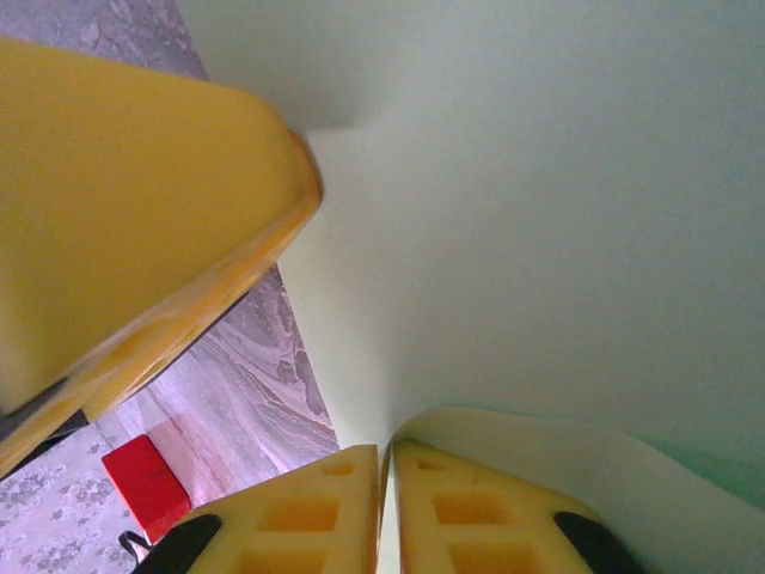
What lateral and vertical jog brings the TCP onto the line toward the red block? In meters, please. Move 0.146 m left and 0.175 m down to align with the red block.
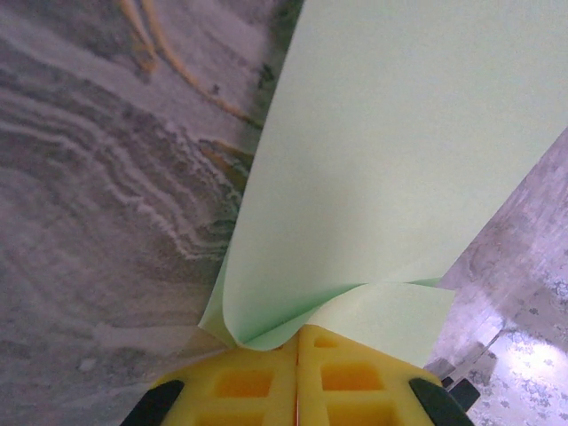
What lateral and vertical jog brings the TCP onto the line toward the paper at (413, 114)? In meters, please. Move 0.022 m right and 0.061 m up to align with the paper at (413, 114).
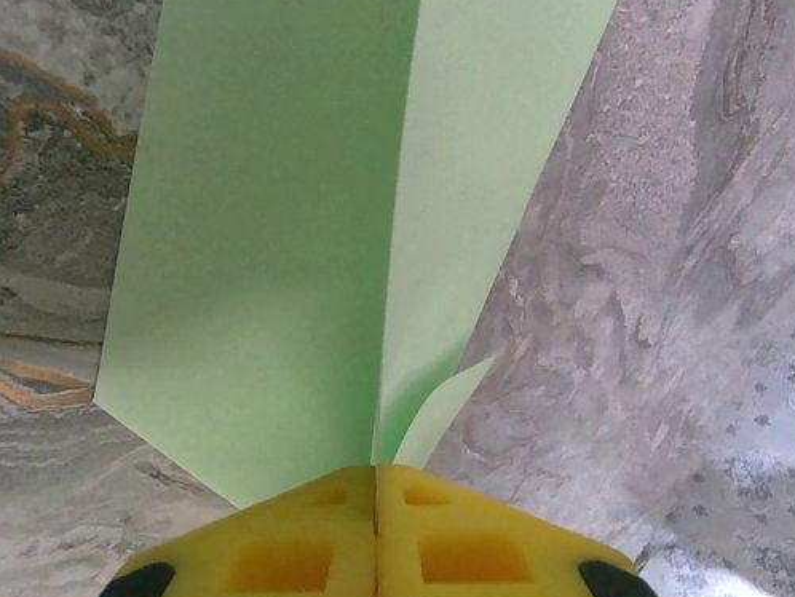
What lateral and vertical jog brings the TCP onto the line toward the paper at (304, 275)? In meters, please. Move 0.012 m left and 0.022 m up to align with the paper at (304, 275).
